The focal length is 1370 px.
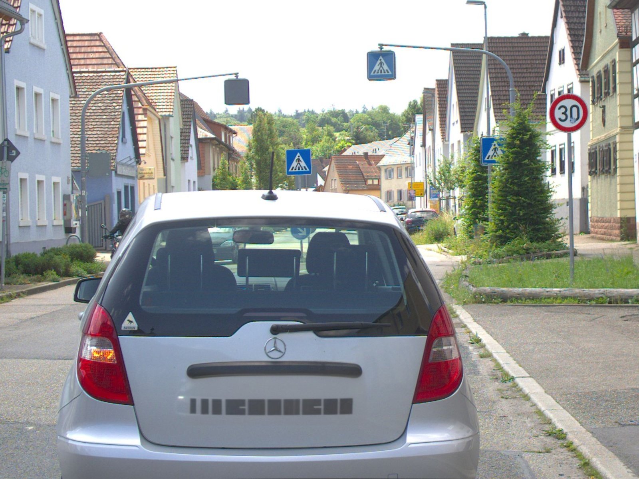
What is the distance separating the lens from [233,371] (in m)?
5.35

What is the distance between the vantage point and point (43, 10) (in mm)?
39493

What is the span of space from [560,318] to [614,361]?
4993 millimetres

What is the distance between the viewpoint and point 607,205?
164 feet

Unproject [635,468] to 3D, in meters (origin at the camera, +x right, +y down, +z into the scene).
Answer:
(1.82, 1.31, 7.89)

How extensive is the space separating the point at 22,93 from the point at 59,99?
12.8ft

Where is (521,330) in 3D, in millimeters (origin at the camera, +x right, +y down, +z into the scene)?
(2458, 1103, 16646)

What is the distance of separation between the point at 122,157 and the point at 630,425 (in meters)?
35.7

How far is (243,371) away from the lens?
536 centimetres

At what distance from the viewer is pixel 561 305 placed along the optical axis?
65.1 feet

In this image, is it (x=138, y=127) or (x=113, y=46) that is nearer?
(x=138, y=127)

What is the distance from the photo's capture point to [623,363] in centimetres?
1290

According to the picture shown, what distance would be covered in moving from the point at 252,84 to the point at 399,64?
711 cm

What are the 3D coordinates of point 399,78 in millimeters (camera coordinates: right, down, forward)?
(2315, -4597, 39333)

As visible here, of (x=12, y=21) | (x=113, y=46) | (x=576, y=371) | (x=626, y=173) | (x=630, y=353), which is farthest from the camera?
(x=113, y=46)

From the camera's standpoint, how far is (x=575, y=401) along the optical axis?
35.1 ft

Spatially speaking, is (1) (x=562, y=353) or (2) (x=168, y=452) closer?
(2) (x=168, y=452)

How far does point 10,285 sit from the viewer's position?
27089 mm

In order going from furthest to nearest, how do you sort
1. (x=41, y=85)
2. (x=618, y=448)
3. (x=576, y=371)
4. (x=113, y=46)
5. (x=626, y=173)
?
(x=113, y=46), (x=626, y=173), (x=41, y=85), (x=576, y=371), (x=618, y=448)

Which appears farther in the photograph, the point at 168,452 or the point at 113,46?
the point at 113,46

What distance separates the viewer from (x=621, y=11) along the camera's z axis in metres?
45.7

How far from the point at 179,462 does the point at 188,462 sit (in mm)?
51

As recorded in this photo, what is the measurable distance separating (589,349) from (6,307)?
11.0 m
